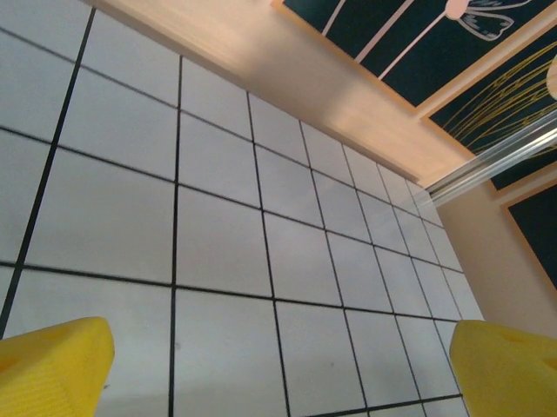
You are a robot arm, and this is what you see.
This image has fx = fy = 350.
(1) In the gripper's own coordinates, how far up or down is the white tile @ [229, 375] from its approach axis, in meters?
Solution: 0.154 down
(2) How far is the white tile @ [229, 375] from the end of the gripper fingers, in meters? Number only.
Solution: 0.191
